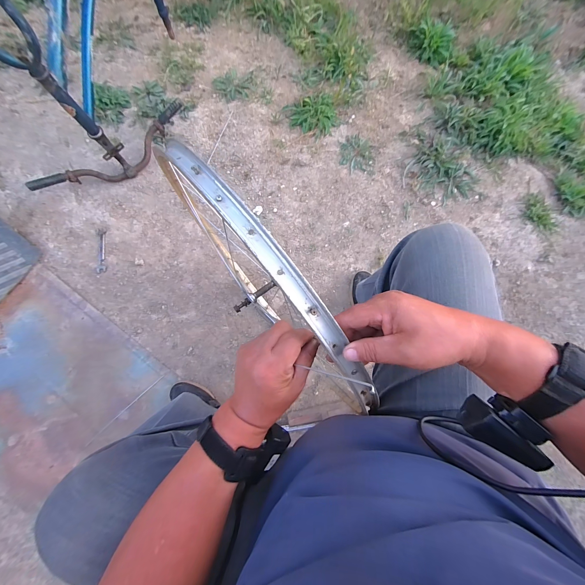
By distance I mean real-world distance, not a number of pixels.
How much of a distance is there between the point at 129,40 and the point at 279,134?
0.67 metres

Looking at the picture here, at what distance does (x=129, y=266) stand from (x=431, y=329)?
0.88 meters

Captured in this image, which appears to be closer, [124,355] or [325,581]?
[325,581]

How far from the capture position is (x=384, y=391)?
0.39 m

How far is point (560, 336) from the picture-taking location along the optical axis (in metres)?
0.79

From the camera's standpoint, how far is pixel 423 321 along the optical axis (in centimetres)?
22.7

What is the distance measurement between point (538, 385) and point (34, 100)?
4.701 feet

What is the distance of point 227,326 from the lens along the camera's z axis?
2.634 ft

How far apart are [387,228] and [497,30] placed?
3.346 feet

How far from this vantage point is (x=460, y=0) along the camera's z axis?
3.409 ft

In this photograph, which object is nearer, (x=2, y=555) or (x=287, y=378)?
(x=287, y=378)

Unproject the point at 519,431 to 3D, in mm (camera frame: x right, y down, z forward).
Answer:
(192, 118, 216)

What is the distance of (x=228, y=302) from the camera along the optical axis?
0.82 metres

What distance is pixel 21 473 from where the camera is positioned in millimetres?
685

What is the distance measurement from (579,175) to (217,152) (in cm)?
123.5

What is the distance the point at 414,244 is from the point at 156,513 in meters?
0.46

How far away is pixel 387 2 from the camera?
1.04 m

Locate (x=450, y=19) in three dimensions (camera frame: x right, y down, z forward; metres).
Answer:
(0.645, -1.114, 1.038)

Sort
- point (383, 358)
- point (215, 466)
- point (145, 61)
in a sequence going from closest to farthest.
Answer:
point (383, 358)
point (215, 466)
point (145, 61)

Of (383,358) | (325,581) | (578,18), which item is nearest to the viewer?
(325,581)

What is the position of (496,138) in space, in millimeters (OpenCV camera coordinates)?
(735, -558, 920)

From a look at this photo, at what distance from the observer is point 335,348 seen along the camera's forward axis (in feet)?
0.91

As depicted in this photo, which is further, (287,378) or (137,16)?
(137,16)
